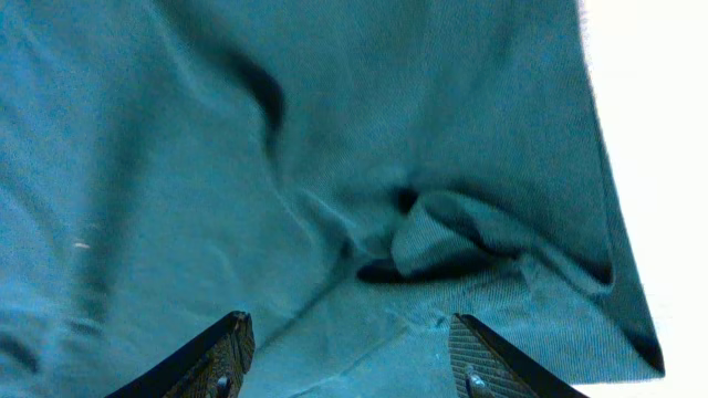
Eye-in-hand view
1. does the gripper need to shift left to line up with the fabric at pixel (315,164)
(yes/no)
Yes.
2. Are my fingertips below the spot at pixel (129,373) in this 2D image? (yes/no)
No.
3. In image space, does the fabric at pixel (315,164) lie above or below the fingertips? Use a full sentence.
In the picture, the fabric at pixel (315,164) is above the fingertips.
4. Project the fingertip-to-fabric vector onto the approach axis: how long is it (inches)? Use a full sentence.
The fingertips would come level with the fabric after a forward move of 3.4 inches.
